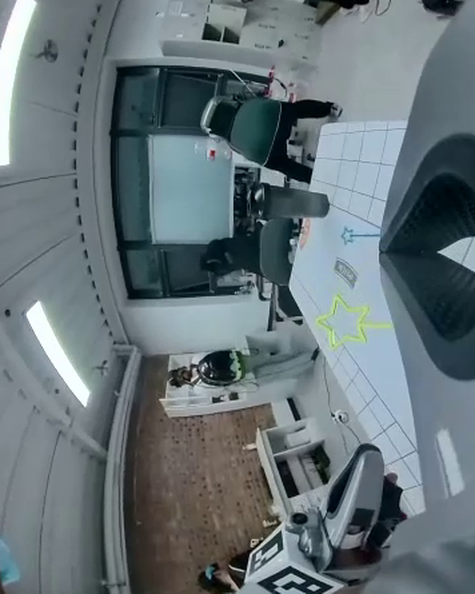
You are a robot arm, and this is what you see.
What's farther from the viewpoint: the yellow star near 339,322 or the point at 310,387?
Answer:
the point at 310,387
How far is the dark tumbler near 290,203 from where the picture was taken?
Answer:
Looks like 44 cm.
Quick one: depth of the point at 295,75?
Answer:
The camera is 145 cm from the point at 295,75.
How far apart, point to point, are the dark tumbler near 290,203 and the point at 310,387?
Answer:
~267 cm
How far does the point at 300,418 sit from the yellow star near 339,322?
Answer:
Around 313 cm, point to point.
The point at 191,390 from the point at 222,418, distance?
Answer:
I'd say 62 cm.
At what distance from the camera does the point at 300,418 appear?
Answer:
292 cm from the camera.
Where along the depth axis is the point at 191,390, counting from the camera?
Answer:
It's 319 cm away.
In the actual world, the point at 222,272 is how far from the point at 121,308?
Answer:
Looks like 194 cm.
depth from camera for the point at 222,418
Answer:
Depth: 302 cm.
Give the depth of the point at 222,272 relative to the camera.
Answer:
Around 263 cm.
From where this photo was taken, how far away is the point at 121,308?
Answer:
330 cm or so.
